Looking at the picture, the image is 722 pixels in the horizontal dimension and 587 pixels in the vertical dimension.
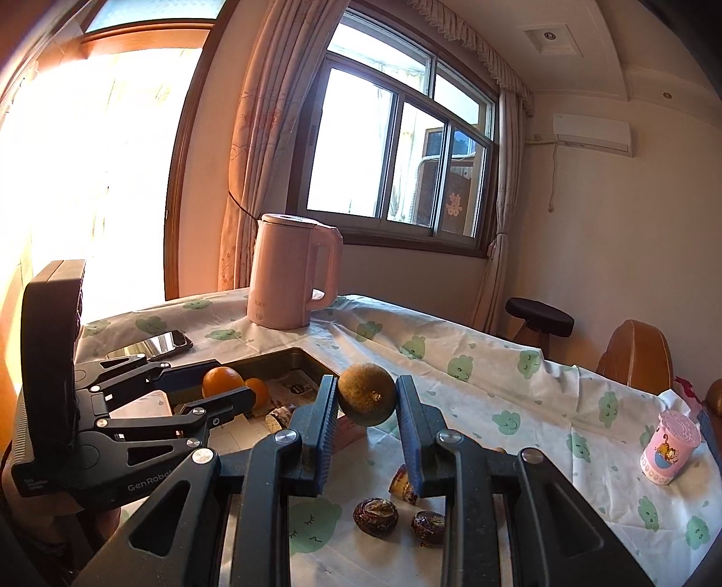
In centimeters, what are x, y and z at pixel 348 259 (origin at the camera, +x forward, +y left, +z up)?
(147.7, 8.7, 27.9)

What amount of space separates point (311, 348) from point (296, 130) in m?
1.084

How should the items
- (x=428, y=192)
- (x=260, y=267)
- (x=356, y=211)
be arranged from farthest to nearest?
(x=428, y=192) > (x=356, y=211) > (x=260, y=267)

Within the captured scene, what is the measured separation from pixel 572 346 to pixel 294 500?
2.602m

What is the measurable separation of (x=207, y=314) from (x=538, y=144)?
2929 millimetres

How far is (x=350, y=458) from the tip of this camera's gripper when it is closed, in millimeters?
174

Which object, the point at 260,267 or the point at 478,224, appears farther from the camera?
the point at 478,224

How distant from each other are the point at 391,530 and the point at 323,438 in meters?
0.171

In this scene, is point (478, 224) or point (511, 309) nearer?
point (511, 309)

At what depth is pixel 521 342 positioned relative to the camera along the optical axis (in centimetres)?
193.8

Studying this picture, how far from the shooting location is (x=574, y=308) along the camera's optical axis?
1.922 metres

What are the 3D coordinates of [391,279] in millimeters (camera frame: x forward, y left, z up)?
(1709, -172, 195)

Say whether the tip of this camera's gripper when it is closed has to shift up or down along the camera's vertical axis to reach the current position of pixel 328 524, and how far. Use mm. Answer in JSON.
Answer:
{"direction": "down", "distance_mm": 140}

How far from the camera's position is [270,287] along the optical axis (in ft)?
1.674

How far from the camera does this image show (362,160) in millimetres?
1425

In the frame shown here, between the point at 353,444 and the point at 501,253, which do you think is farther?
the point at 501,253

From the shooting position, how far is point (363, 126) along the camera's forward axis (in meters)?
1.341

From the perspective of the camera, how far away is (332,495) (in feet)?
0.688

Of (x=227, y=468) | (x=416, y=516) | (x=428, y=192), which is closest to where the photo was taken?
(x=227, y=468)

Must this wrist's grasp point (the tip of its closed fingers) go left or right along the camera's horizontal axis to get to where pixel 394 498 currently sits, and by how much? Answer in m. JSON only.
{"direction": "right", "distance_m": 0.027}

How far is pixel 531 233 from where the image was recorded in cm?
218.2

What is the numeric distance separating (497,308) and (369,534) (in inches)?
96.58

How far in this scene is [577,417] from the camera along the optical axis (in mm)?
322

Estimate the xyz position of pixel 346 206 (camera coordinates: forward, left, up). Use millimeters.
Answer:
(1476, 98, 586)

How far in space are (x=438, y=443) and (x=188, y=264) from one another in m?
1.221

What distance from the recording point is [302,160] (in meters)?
1.139

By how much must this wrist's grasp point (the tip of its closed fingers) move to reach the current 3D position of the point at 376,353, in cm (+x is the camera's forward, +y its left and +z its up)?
(35.2, -2.0, -3.7)
